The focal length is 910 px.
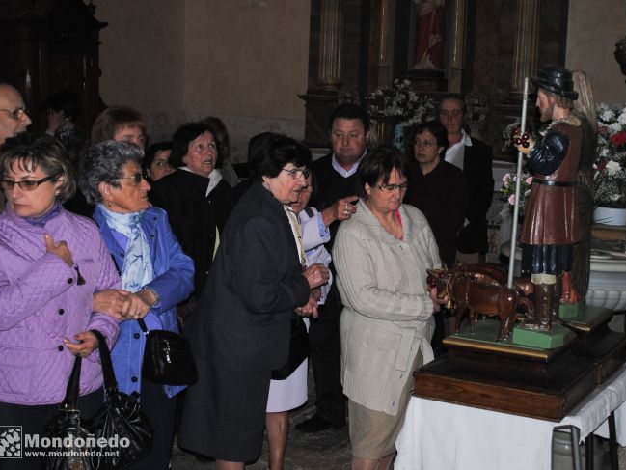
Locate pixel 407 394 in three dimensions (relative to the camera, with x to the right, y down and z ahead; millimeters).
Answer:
(403, 679, 3889)

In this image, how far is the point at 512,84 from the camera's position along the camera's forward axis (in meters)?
10.3

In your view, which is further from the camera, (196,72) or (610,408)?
(196,72)

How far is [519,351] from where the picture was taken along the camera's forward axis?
3.43m

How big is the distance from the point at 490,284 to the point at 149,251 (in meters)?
1.39

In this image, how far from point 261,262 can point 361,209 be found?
1.94ft

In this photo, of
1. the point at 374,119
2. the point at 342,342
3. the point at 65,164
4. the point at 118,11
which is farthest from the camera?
the point at 118,11

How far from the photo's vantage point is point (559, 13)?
1006cm

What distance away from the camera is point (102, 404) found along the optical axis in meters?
3.36

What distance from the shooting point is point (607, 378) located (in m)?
3.80

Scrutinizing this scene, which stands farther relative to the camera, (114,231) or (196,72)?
(196,72)

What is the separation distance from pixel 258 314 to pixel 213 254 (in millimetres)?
1316

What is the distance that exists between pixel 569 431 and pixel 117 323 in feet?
5.60

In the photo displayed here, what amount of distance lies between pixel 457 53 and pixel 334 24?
1.71 m

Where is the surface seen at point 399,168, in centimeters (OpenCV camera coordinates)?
(37, -29, 391)

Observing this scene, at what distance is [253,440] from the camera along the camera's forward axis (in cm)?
380

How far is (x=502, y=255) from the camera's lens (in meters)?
5.25

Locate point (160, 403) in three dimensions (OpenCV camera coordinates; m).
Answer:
(-0.64, 0.71, 3.83)

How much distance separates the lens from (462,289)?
3.59 metres

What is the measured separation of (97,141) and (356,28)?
7.28 m

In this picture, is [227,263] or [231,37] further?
[231,37]

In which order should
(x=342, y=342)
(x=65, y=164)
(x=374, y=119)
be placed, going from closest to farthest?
1. (x=65, y=164)
2. (x=342, y=342)
3. (x=374, y=119)

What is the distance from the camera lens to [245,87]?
1322 centimetres
